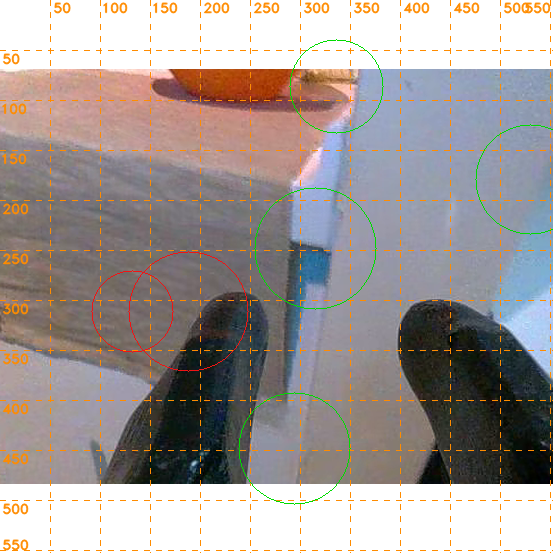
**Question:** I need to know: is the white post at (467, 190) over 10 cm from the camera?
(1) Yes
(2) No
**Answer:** 1

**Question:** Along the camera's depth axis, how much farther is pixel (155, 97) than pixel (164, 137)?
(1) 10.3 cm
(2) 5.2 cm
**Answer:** 1

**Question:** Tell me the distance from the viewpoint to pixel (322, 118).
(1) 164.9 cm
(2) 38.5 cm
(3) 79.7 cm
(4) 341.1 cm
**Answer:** 2

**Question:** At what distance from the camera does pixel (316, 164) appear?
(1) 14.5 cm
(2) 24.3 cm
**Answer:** 2

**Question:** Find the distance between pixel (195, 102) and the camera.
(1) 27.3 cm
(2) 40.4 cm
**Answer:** 2

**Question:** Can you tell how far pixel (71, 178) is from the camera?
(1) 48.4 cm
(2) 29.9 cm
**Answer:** 2

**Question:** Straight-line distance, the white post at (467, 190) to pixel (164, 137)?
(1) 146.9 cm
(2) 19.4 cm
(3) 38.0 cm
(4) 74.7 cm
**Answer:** 2

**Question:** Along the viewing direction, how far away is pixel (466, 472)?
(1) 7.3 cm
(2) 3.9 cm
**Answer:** 1

